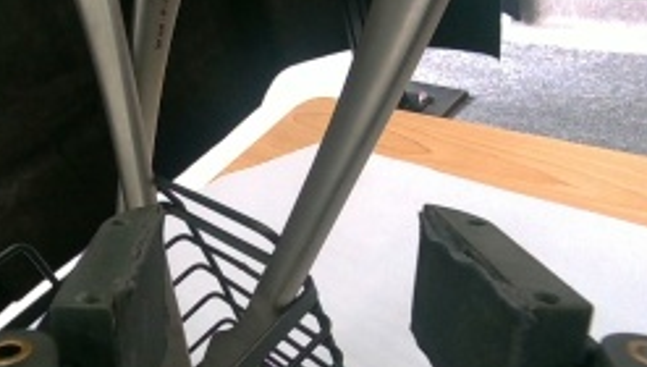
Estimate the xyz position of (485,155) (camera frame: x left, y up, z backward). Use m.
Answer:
(-0.108, 0.018, -0.408)

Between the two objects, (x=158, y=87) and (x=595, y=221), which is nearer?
(x=158, y=87)

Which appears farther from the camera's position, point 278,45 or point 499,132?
point 278,45

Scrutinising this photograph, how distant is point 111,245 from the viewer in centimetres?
8.6

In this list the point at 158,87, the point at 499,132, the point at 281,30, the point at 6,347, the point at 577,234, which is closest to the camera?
the point at 6,347

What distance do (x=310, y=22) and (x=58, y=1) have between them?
0.64m

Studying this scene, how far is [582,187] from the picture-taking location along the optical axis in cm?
36.2

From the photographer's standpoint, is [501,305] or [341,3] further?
[341,3]

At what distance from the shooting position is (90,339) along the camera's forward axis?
6.8cm

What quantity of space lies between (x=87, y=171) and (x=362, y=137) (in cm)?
108.7

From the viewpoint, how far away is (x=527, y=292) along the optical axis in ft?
0.26

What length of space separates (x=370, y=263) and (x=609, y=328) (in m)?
0.12

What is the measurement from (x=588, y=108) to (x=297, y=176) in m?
1.20

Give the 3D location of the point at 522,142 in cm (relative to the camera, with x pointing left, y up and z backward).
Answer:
(-13.2, 2.7, -40.9)

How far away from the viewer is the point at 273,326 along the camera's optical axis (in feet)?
0.47

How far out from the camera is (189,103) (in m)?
1.26

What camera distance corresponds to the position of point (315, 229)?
0.14 meters

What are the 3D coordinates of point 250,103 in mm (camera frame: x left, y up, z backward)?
(185, 197, -1415)

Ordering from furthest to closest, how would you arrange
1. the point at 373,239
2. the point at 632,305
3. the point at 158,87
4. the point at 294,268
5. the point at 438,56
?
the point at 438,56 > the point at 373,239 > the point at 632,305 > the point at 158,87 > the point at 294,268

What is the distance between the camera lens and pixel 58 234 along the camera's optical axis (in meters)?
1.09

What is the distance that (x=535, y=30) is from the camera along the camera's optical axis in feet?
5.77

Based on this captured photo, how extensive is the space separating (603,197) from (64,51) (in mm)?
933

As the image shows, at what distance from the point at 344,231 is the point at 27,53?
0.84 metres
